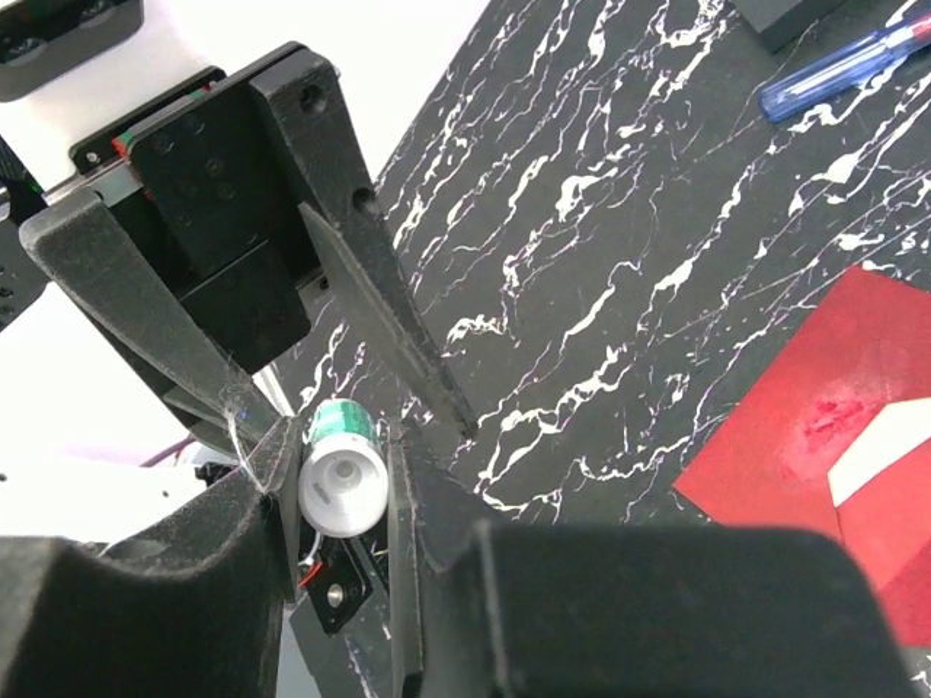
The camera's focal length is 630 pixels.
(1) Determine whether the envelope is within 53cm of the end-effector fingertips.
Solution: yes
